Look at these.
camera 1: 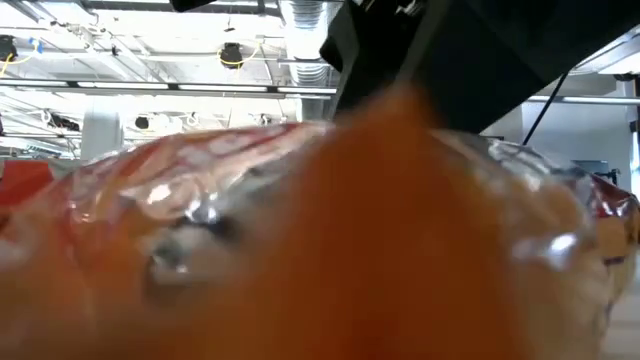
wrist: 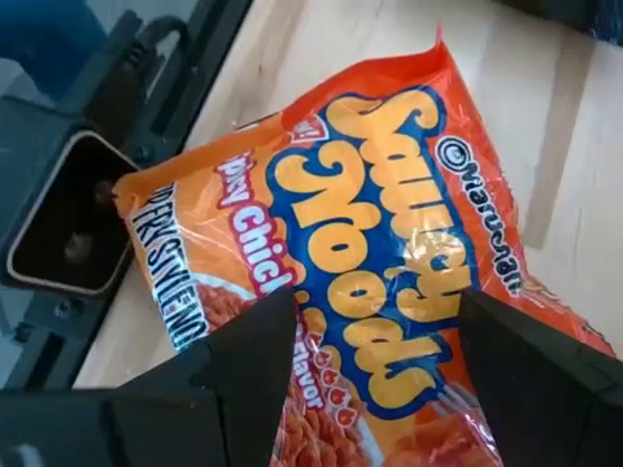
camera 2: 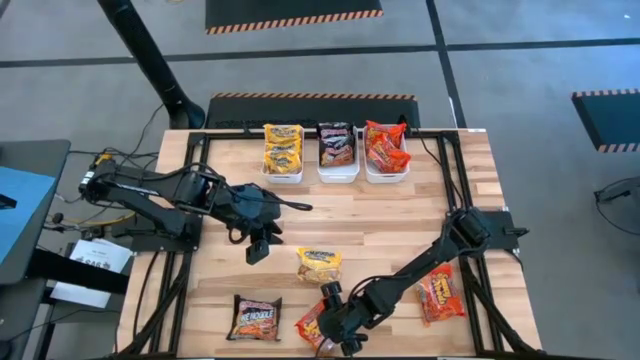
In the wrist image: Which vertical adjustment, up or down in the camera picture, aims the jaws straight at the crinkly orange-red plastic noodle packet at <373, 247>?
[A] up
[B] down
[A] up
